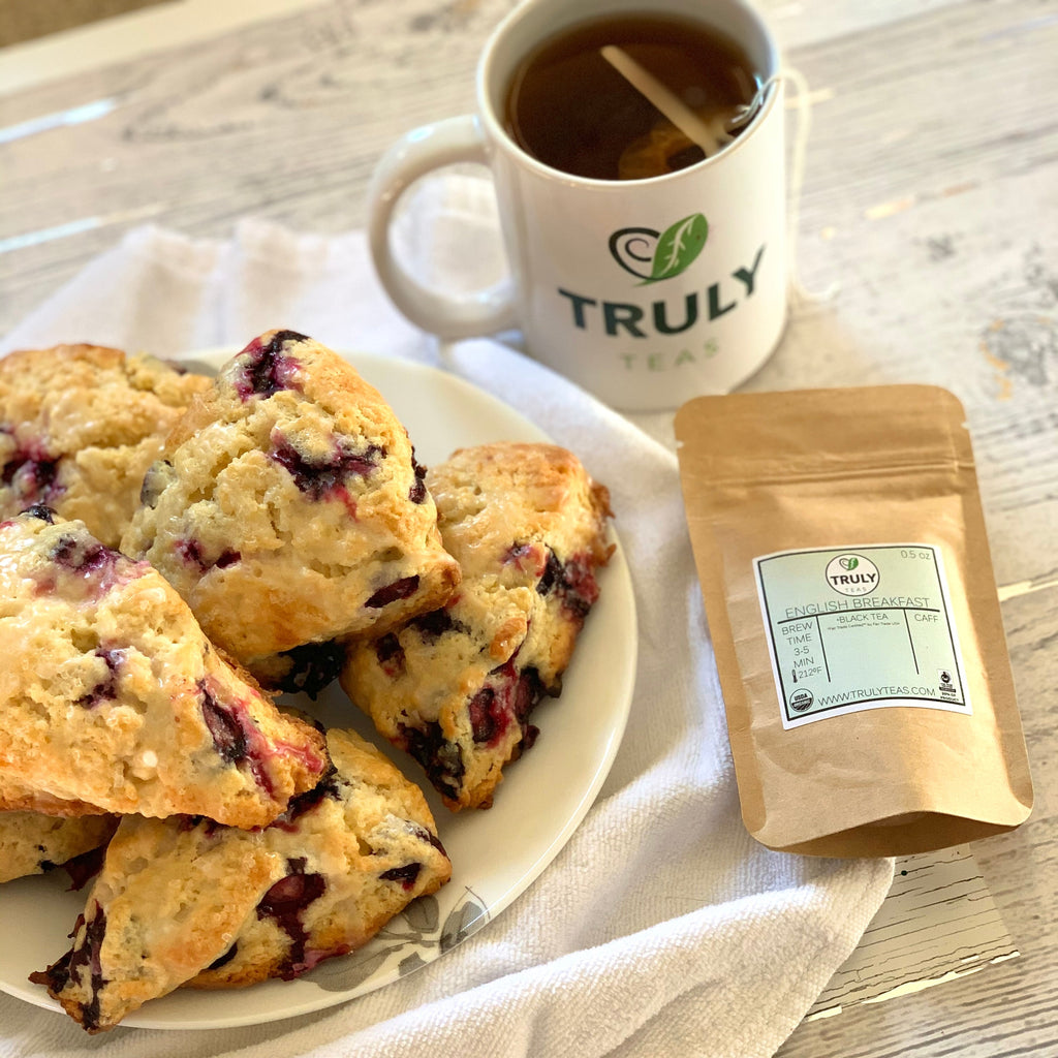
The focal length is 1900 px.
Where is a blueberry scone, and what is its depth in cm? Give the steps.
Pixel: (249, 891)
Edge pixels: (36, 979), (430, 814)
Size in pixels = √((430 - 36)² + (979 - 814)²) = 427 px
True size ≈ 10.5 cm
Distance = focal length · true size / size in pixels = 1900 · 10.5 / 427 = 46.7 cm
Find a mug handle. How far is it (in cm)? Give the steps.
Pixel: (380, 220)
Edge pixels: (413, 129), (452, 339)
Size in pixels = √((452 - 413)² + (339 - 129)²) = 214 px
True size ≈ 6.4 cm
Distance = focal length · true size / size in pixels = 1900 · 6.4 / 214 = 56.8 cm
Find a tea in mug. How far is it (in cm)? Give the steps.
Pixel: (617, 112)
Edge pixels: (504, 118), (756, 71)
Size in pixels = √((756 - 504)² + (118 - 71)²) = 256 px
True size ≈ 7.3 cm
Distance = focal length · true size / size in pixels = 1900 · 7.3 / 256 = 54.2 cm
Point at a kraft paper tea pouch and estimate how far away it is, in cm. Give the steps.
Pixel: (853, 618)
Edge pixels: (797, 393), (911, 849)
Size in pixels = √((911 - 797)² + (849 - 393)²) = 470 px
True size ≈ 12.6 cm
Distance = focal length · true size / size in pixels = 1900 · 12.6 / 470 = 50.9 cm
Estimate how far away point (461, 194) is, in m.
0.648
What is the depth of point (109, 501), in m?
0.508
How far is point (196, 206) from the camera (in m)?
0.679
